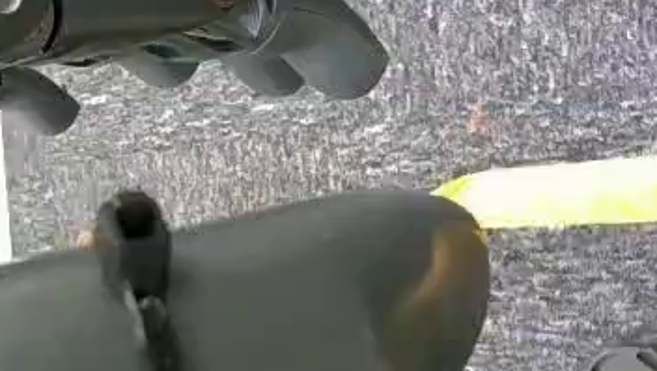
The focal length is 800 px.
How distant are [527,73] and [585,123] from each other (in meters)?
0.055

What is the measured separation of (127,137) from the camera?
888mm

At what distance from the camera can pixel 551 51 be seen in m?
0.599

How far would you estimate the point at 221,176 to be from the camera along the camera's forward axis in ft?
2.625

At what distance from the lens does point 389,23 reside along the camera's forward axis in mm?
680

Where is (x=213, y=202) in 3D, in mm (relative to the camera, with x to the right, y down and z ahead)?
(-117, 17, 805)

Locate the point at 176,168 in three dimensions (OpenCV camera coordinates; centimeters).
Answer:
(-16.2, -1.8, 83.9)

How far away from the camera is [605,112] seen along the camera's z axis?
57.7cm

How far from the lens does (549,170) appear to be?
600 millimetres

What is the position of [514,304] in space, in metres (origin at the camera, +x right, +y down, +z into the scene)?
(0.132, 0.089, 0.616)

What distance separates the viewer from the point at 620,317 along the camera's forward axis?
0.569 m

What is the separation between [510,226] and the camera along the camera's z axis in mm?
618

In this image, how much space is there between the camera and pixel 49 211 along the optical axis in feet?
3.258
